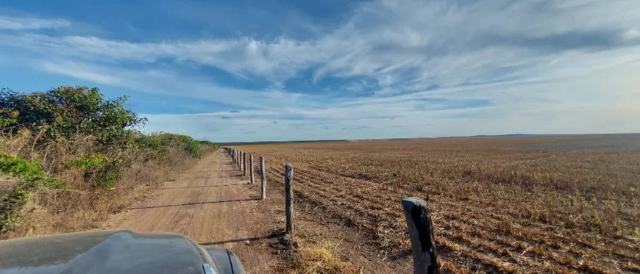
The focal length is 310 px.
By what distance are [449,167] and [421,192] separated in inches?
397

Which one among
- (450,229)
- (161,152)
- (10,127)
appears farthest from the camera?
(161,152)

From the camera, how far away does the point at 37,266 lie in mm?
1771

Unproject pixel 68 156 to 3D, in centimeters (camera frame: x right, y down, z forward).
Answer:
(-662, 52, 809)

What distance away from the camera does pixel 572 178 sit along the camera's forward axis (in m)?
14.0

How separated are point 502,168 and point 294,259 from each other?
18761 millimetres

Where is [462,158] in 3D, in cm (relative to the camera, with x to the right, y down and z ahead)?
(1411, 211, 3041)

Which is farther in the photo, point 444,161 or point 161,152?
point 444,161

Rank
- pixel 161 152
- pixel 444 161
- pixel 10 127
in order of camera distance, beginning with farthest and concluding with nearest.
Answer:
pixel 444 161 → pixel 161 152 → pixel 10 127

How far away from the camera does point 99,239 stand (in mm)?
2303

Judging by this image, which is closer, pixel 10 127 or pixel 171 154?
pixel 10 127

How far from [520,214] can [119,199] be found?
1161 centimetres

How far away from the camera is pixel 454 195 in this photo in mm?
10703

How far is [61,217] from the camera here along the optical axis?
22.2 ft

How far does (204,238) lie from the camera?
652 centimetres

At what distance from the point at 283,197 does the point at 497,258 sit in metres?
7.40

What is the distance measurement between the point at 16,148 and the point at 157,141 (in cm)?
1363

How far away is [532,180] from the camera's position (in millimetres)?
14109

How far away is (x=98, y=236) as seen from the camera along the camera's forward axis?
94.0 inches

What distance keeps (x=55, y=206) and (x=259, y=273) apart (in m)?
5.35

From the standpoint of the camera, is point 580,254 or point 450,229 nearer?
point 580,254

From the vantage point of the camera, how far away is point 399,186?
1298 cm

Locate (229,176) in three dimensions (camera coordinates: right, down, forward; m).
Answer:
(-5.29, 2.31, 17.88)
